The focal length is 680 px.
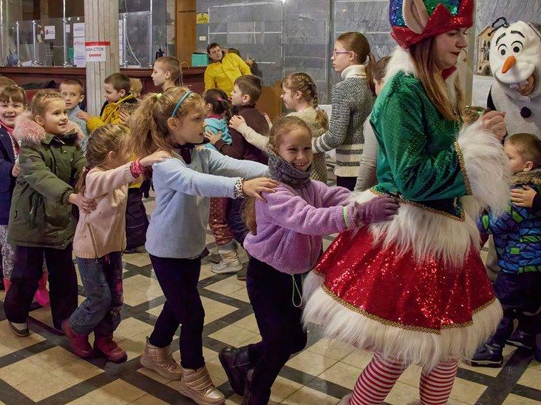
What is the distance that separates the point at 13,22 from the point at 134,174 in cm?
1272

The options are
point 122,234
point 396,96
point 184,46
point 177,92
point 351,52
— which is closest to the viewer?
point 396,96

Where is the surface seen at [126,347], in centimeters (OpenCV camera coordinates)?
(-72, 73, 339)

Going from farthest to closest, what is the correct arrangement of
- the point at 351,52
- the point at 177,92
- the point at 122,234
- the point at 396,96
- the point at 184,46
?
the point at 184,46, the point at 351,52, the point at 122,234, the point at 177,92, the point at 396,96

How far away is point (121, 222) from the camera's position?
3140 millimetres

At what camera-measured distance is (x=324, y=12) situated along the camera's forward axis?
9.86 meters

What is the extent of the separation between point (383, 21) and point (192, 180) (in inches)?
292

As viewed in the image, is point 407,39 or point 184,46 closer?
point 407,39

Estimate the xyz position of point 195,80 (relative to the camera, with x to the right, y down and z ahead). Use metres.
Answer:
(-1.19, -1.94, 10.73)

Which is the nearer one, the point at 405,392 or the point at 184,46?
the point at 405,392

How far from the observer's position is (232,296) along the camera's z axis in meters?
4.11

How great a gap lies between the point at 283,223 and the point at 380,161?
1.24 feet

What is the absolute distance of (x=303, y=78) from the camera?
13.3ft

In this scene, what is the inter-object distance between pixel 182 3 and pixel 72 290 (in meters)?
10.4

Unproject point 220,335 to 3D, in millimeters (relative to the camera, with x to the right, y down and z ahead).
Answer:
(-260, 695, 3528)

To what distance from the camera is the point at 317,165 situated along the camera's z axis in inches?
159

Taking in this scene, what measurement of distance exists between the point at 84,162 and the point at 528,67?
226cm

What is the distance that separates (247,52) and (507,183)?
9.18 m

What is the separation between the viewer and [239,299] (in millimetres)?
4067

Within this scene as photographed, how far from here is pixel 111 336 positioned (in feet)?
10.7

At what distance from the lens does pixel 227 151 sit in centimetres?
432

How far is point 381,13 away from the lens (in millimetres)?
9239
